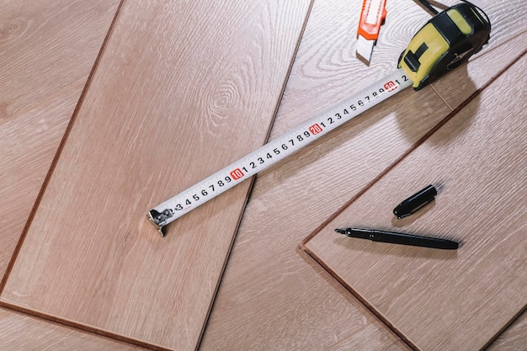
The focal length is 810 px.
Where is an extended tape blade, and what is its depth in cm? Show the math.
Position in the image: (276, 150)
Edge pixels: (150, 220), (405, 77)
Size in the image = sqrt((405 - 150)**2 + (220 - 77)**2) = 292 px
Actual size ~ 32.0 cm
Depth = focal length * actual size / size in the image = 810 * 32.0 / 292 = 88.8 cm
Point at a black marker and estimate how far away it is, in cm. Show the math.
Position in the image: (399, 238)
Edge pixels: (335, 230), (458, 246)
Size in the image = sqrt((458 - 335)**2 + (246 - 230)**2) = 124 px
Actual size ~ 13.2 cm
Depth = focal length * actual size / size in the image = 810 * 13.2 / 124 = 86.2 cm
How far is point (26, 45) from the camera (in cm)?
93.2
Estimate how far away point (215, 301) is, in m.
0.86
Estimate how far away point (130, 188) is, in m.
0.87
